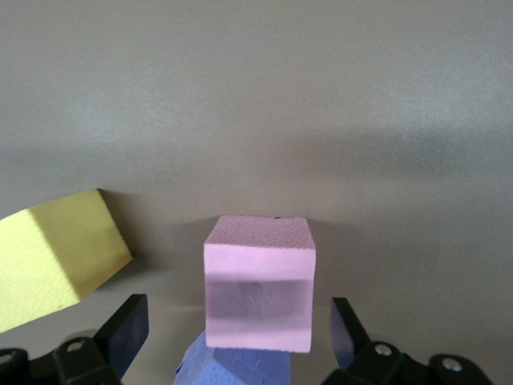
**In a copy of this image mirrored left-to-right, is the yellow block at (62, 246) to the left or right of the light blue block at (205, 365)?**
Right

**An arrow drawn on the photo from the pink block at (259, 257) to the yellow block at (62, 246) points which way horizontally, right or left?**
Left

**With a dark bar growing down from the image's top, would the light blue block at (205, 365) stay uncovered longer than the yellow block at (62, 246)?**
Yes

